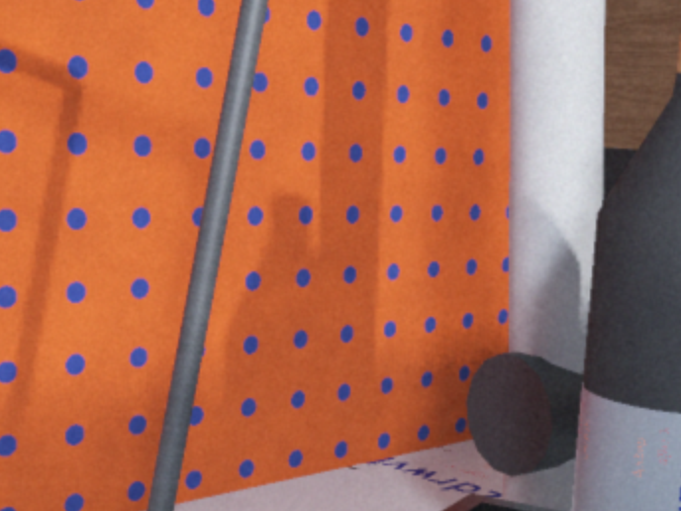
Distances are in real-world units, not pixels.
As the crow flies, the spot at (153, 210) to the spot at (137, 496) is 189 mm.
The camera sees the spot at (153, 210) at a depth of 787 mm.
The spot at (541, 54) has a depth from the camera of 657 mm.
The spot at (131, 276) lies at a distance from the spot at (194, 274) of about 242 mm.
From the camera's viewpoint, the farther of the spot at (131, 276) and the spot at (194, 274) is the spot at (131, 276).
